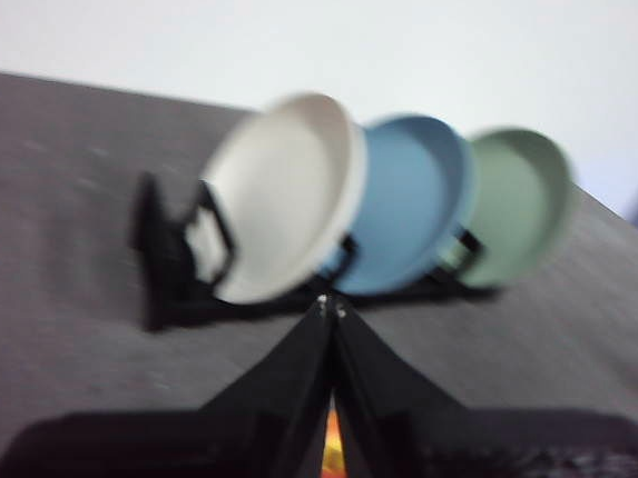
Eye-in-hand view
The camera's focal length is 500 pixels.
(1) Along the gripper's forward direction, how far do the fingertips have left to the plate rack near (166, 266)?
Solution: 21.9 cm.
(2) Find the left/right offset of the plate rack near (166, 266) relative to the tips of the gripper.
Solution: 12.0 cm left.
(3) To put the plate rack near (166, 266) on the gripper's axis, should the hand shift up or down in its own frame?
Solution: Down.
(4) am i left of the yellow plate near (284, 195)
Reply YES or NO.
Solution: NO.
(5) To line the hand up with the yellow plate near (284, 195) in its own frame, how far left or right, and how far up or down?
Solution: 4.3 cm left, 7.7 cm down.
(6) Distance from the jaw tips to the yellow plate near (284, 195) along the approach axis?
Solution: 32.9 cm.
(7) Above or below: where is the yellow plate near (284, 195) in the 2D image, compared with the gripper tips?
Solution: Above.
